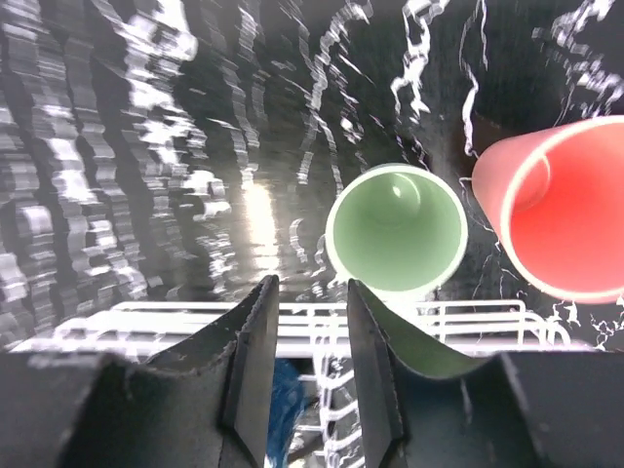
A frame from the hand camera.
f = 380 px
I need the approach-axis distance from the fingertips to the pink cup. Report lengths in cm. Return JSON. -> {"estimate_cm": 13.7}
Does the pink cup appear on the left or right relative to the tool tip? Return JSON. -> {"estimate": "right"}
